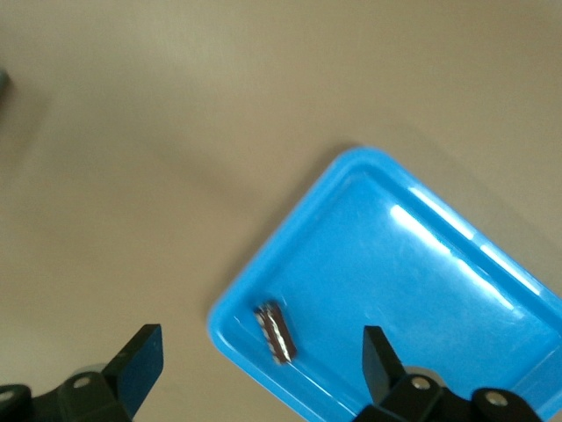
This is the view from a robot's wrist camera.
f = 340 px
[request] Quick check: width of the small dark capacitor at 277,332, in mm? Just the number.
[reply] 25
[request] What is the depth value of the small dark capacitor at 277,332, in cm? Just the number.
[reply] 35.7
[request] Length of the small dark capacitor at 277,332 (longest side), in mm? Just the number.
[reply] 66
